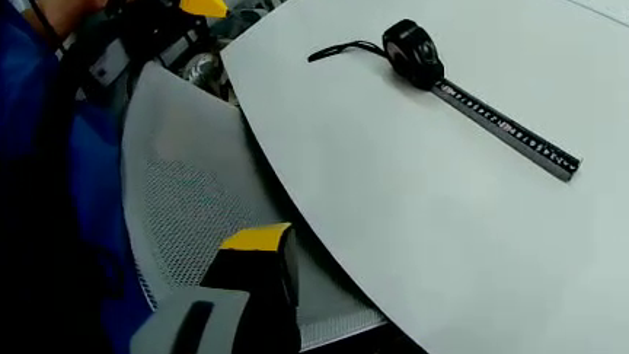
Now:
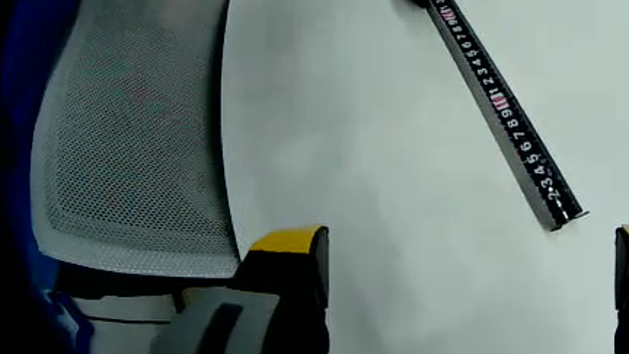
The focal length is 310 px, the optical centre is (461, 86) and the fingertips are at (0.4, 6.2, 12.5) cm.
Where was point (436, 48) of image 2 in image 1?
[450, 113]
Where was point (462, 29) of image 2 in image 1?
[461, 95]
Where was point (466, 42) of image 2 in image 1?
[468, 102]
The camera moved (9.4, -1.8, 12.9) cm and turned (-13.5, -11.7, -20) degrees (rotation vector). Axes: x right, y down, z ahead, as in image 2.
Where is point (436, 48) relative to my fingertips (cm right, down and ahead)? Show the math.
In image 1: (450, 113)
Lens distortion: small
With the camera's turn undone = (450, 113) rotated by (13.5, 11.7, 20) degrees = (517, 46)
Shift in x = 517 − 436 = 81 px
Pixels from centre = 517 − 461 = 56 px
Depth = (focal length × move right − pixels from centre × move ahead) ÷ shift = (310 × 9.4 − 56 × 12.9) ÷ 81 = (2914 − 722.4) ÷ 81 = 2191.6 ÷ 81 = 27.1 cm
Right of the camera = (x − centre x) × depth ÷ focal length = (436 − 461) × 27.1 ÷ 310 = -2.2 cm
Down from the camera = (y − centre y) × depth ÷ focal length = (48 − 86) × 27.1 ÷ 310 = -3.3 cm
From the fingertips = (right, down, depth) − fingertips = (-2.2, -3.3, 27.1) − (0.4, 6.2, 12.5) = (-2.6, -9.5, 14.6) cm
Would closing now pinch that exact spot? no
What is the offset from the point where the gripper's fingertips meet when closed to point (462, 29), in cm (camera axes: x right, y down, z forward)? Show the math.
In image 1: (461, 95)
Lens distortion: small
With the camera's turn undone = (461, 95) rotated by (13.5, 11.7, 20) degrees = (535, 33)
Shift in x = 535 − 462 = 73 px
Pixels from centre = 535 − 461 = 74 px
Depth = (focal length × move right − pixels from centre × move ahead) ÷ shift = (310 × 9.4 − 74 × 12.9) ÷ 73 = (2914 − 954.6) ÷ 73 = 1959.4 ÷ 73 = 26.8 cm
Right of the camera = (x − centre x) × depth ÷ focal length = (462 − 461) × 26.8 ÷ 310 = 0.1 cm
Down from the camera = (y − centre y) × depth ÷ focal length = (29 − 86) × 26.8 ÷ 310 = -4.9 cm
From the fingertips = (right, down, depth) − fingertips = (0.1, -4.9, 26.8) − (0.4, 6.2, 12.5) = (-0.3, -11.1, 14.3) cm
Would closing now pinch that exact spot? no
